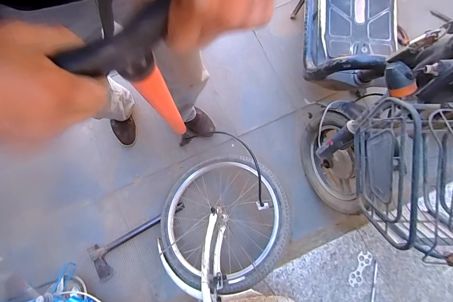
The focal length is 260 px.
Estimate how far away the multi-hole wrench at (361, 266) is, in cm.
84.4
